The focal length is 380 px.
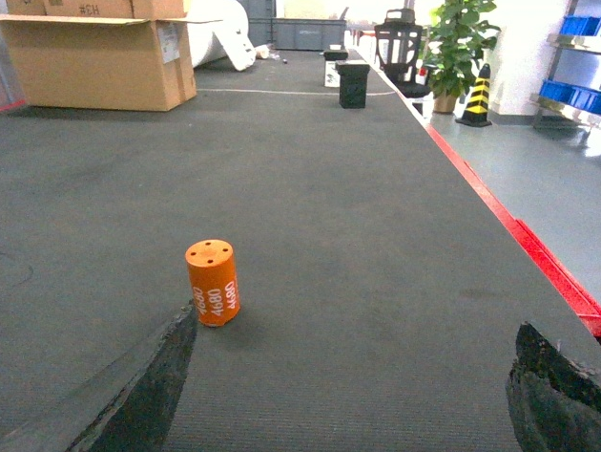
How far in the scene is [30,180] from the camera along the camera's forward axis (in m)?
0.726

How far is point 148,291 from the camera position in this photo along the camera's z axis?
44.3 centimetres

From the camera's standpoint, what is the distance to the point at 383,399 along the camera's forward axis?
0.327m

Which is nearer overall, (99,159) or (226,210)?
(226,210)

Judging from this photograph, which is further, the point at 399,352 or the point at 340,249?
the point at 340,249

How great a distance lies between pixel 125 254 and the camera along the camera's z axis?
1.666 ft

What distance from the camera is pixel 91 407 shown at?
0.218 ft

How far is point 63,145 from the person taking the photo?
0.901 m

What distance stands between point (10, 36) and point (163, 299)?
3.709 ft

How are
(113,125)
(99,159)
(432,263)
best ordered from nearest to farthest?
(432,263)
(99,159)
(113,125)

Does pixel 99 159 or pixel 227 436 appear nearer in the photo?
pixel 227 436

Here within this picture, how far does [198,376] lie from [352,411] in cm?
14.0

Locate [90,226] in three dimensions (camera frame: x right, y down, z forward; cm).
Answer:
(-31.1, 0.2, 57.2)

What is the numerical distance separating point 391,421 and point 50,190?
679 millimetres

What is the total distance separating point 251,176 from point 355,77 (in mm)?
637

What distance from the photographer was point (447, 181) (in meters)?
0.755

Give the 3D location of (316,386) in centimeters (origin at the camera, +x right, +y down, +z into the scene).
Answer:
(1.4, 14.3, 33.7)

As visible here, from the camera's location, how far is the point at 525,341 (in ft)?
0.304

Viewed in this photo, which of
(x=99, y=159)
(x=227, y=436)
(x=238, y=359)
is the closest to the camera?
(x=227, y=436)

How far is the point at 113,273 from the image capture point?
1.549 ft

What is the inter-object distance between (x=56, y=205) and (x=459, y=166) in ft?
2.517

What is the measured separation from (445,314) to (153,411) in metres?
0.393

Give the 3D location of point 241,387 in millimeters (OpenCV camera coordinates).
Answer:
(-52, 142, 335)
